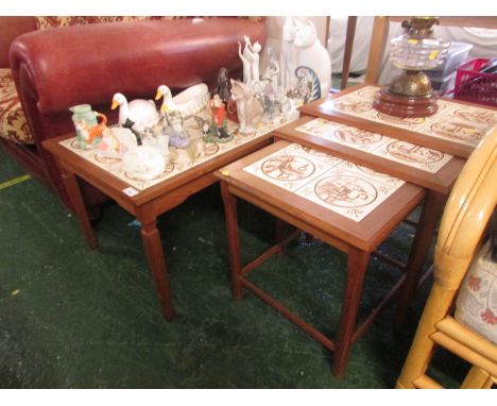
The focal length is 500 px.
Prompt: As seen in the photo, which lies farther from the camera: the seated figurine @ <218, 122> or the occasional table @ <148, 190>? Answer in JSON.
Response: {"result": "seated figurine"}

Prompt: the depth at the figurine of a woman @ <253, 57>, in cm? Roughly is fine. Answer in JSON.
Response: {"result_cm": 164}

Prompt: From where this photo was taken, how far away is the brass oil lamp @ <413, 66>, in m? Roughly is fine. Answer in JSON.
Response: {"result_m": 1.43}

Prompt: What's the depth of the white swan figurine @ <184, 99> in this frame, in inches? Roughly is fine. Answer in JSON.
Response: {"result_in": 63}

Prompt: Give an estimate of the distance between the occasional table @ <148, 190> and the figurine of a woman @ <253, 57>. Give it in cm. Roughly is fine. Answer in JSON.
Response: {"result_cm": 64}

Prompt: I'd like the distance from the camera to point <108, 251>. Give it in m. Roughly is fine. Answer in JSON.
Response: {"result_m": 1.73}

